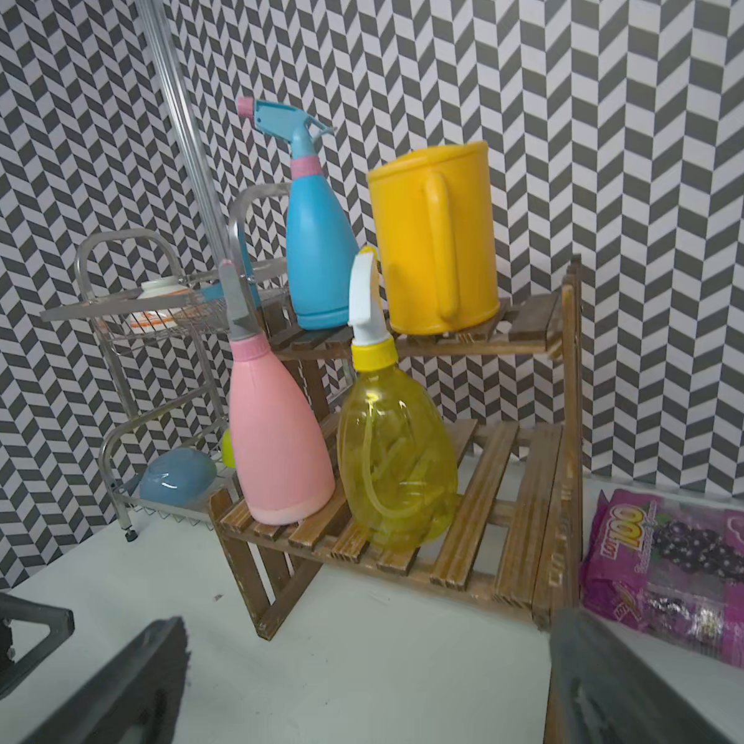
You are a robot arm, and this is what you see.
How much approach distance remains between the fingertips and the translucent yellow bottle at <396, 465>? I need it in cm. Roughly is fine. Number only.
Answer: 18
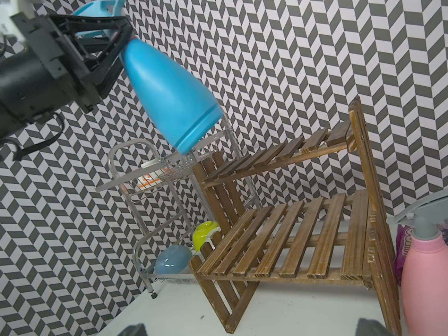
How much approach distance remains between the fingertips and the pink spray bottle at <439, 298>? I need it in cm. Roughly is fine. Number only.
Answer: 13
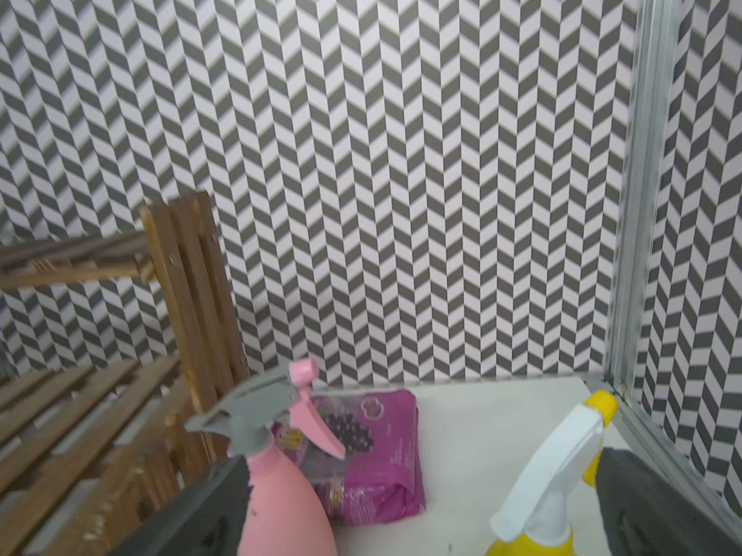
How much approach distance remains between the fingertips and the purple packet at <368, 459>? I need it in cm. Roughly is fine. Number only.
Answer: 17
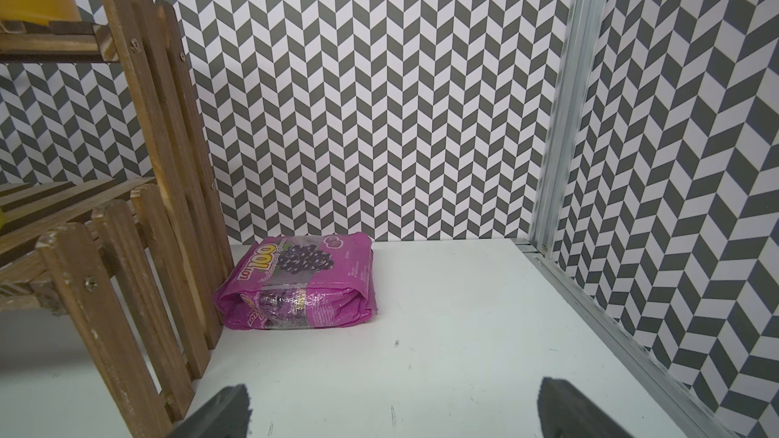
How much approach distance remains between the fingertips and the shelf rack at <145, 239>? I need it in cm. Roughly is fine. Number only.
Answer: 13
